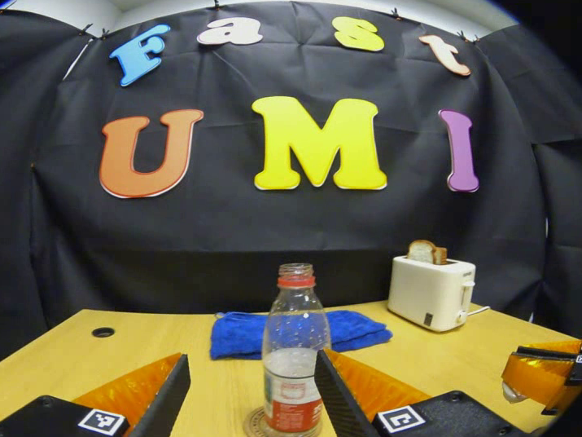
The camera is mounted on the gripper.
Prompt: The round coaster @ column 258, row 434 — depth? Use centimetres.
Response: 16.8 centimetres.

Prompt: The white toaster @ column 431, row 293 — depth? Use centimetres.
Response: 44.8 centimetres.

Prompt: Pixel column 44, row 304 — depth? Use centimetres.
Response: 43.1 centimetres.

